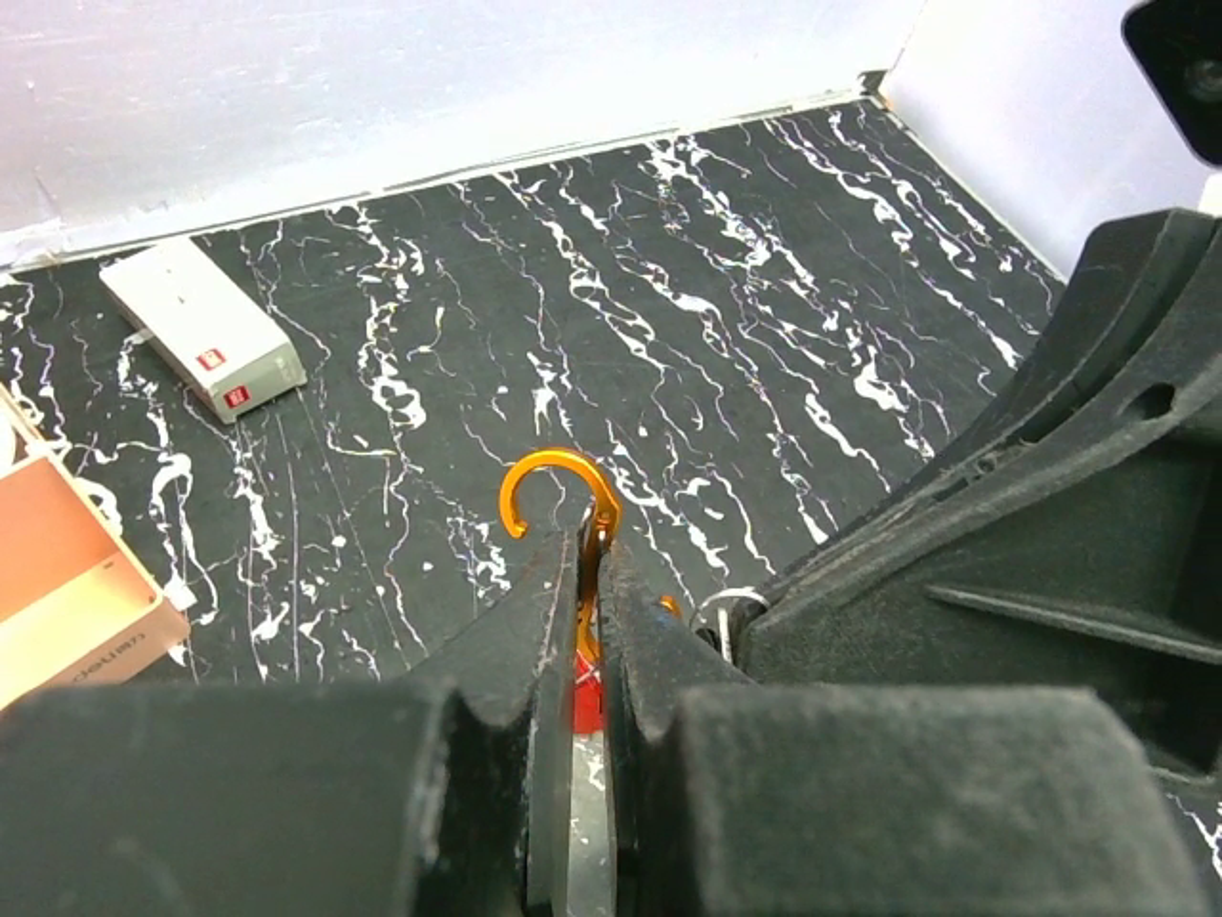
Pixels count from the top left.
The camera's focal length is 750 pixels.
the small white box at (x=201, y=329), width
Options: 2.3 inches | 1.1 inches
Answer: 2.3 inches
